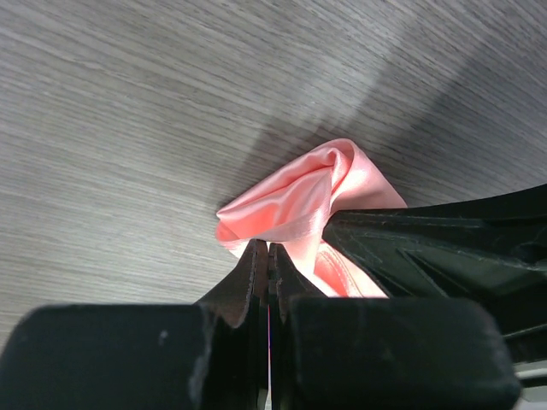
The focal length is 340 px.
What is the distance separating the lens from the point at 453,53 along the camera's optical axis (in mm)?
147

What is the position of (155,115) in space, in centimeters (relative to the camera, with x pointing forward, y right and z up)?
(13.7, -4.9, 3.7)

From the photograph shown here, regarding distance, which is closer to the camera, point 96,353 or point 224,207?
point 96,353

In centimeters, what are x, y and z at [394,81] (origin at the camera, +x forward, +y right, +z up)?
(14.9, 5.4, 5.6)

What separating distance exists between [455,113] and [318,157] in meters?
0.075

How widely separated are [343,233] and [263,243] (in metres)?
0.037

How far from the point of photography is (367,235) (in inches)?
5.73

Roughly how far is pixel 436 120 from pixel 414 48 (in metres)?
0.040

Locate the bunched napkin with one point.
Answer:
(300,201)

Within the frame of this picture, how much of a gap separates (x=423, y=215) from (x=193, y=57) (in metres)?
0.112

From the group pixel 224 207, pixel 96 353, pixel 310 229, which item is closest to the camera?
pixel 96 353

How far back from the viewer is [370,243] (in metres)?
0.148

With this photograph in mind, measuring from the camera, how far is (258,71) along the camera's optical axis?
5.33 inches

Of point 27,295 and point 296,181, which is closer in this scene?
point 296,181

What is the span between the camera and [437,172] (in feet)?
0.608

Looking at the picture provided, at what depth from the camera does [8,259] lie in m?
0.163

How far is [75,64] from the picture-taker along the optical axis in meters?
0.121

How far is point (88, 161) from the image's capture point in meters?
0.143

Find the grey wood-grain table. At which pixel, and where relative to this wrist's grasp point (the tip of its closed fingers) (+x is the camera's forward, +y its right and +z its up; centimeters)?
[128,129], offset (-1.1, -5.7, 5.0)
